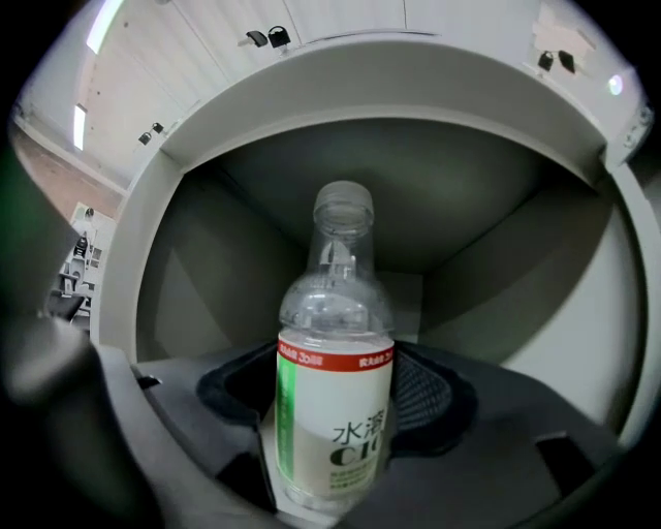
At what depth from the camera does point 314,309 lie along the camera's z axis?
0.221 ft

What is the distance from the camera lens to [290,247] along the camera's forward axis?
0.918 feet

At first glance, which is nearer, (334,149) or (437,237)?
(334,149)

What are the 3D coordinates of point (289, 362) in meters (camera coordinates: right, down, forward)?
(-0.020, 0.043, 0.061)

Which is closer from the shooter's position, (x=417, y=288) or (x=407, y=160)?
(x=407, y=160)

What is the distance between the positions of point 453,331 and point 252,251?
0.303 m

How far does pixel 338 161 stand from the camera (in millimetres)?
98

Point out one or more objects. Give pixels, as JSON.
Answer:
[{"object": "clear plastic bottle", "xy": [335, 382]}]

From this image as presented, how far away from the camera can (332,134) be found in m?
0.077

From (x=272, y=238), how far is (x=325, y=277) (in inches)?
7.02

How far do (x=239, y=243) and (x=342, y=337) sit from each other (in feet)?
0.534

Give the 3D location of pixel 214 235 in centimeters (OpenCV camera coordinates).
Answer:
(-11.8, -2.9, 13.1)

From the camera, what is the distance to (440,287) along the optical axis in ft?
0.859

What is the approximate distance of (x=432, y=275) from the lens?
1.024ft

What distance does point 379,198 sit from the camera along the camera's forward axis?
131 mm

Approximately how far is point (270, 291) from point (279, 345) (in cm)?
17.6

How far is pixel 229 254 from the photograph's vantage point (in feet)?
0.503

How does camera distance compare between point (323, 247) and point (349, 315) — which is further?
point (323, 247)
